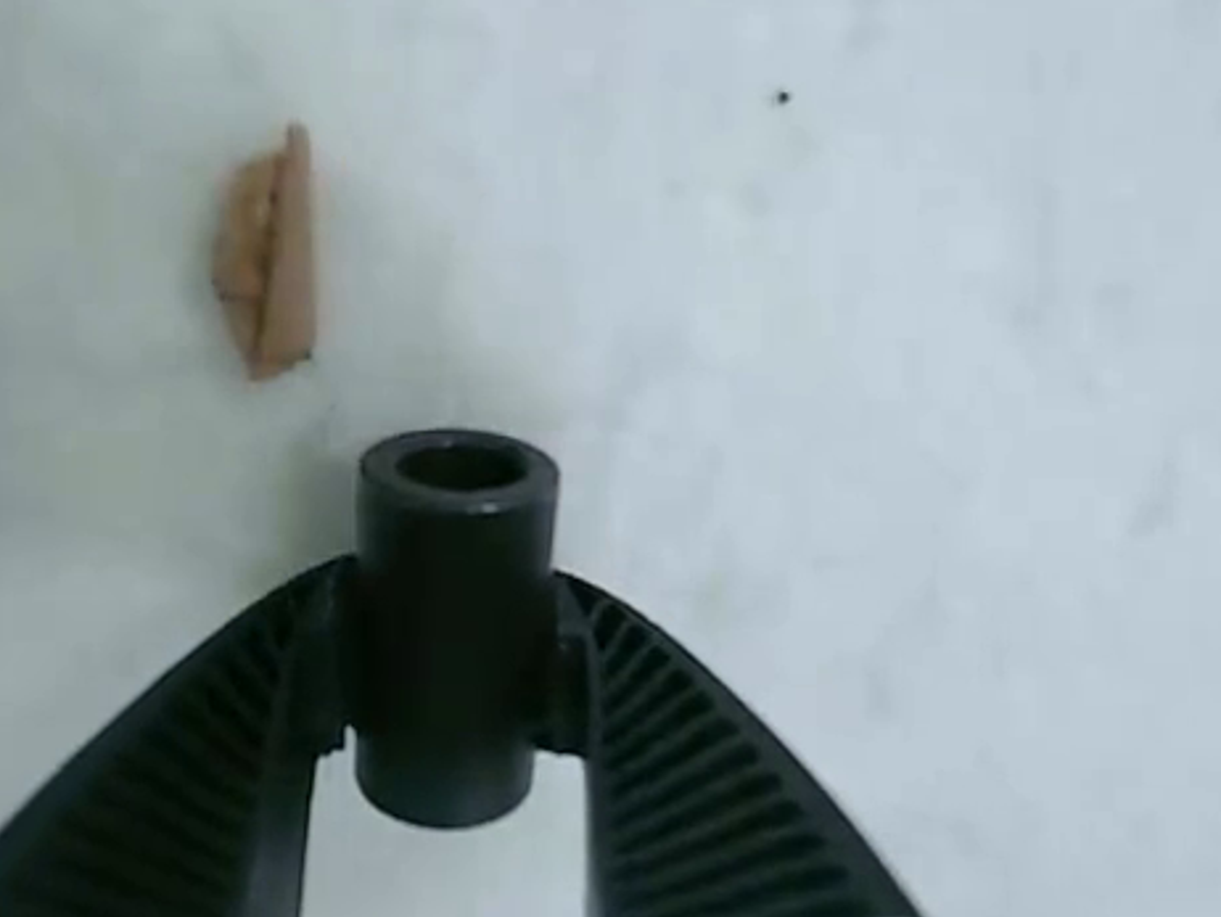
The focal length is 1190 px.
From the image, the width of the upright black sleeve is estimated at 2.2 cm.
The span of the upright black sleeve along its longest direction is 4.0 cm.
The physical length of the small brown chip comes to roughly 2.0 cm.
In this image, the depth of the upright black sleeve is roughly 10.9 cm.
